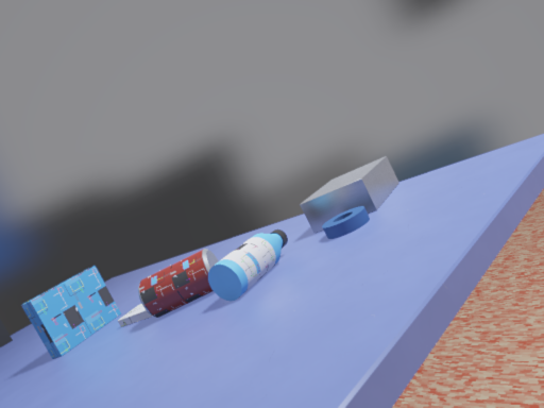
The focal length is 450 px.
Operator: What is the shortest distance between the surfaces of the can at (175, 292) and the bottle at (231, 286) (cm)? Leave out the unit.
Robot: 4.6
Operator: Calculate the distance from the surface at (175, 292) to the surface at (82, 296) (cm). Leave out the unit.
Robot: 29.9
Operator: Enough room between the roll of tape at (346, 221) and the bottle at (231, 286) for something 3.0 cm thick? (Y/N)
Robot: Y
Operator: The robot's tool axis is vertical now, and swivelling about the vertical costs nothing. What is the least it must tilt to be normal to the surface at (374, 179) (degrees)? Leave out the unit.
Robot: 90
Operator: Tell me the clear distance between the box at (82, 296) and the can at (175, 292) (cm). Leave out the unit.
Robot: 21.2
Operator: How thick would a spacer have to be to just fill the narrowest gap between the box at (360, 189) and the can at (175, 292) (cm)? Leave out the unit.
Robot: 16.1
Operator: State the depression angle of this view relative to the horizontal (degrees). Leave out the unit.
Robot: 5
